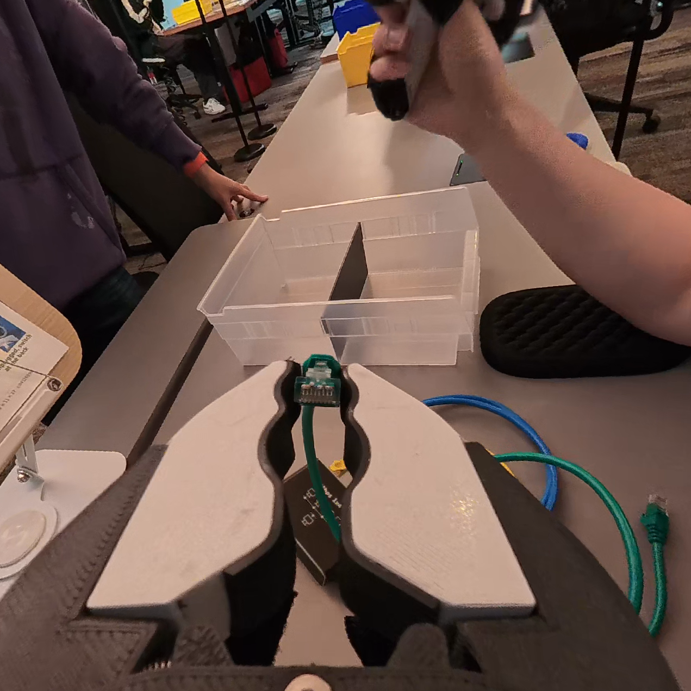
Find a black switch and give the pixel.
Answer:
(311, 520)

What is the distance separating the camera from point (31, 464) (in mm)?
453

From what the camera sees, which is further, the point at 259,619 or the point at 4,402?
the point at 4,402

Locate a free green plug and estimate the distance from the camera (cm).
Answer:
[654, 523], 30.5 cm

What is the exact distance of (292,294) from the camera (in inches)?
25.90

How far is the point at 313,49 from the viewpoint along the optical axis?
17.692 ft

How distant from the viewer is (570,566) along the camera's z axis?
0.07 meters

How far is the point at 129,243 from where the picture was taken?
2.76 meters

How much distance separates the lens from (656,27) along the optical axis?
192.9 centimetres

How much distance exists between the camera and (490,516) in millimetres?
76

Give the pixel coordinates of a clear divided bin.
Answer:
(405,340)

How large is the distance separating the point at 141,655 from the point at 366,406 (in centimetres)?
6.7

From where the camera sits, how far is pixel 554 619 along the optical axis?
59 mm

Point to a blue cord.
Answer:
[512,418]

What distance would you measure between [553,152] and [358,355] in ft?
0.83

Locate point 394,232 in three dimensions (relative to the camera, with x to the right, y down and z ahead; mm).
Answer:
(63, -142, 604)

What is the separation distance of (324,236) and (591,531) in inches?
18.56

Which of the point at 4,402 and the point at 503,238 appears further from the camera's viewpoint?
the point at 503,238

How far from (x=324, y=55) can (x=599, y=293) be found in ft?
5.78

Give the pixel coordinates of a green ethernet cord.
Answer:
(317, 385)

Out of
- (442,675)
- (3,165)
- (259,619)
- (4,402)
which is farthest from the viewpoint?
(3,165)

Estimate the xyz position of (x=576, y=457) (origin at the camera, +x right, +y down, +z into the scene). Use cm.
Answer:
(19.6, 9.9, 37.5)
